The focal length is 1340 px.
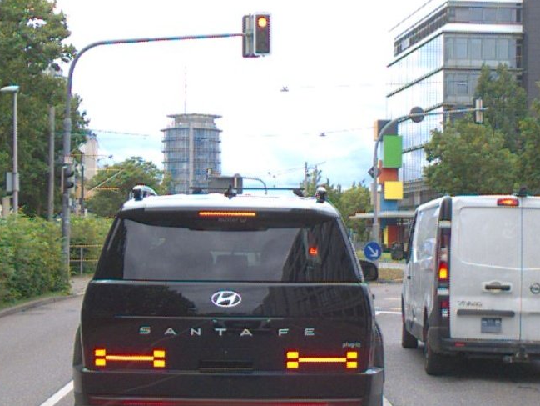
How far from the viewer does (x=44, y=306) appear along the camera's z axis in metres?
28.1

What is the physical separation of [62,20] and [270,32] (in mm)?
31700

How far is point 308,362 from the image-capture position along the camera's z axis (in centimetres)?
732

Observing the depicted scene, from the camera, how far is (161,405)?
24.1 ft

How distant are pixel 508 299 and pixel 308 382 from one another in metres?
7.32

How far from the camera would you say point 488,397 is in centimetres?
1292

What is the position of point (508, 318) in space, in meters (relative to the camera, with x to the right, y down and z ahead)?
(2.53, 1.17, 14.21)

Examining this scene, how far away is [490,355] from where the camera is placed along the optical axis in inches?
558

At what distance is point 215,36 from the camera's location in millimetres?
32525

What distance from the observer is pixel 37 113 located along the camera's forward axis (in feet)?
215

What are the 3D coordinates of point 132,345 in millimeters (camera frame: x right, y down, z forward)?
(-752, 740, 7333)

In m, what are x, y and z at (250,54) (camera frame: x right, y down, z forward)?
(-0.49, -3.40, 32.51)

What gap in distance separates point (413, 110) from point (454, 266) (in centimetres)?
3850

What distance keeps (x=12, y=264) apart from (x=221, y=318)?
20.1m

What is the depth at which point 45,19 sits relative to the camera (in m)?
60.9

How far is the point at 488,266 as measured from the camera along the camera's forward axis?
14295 millimetres
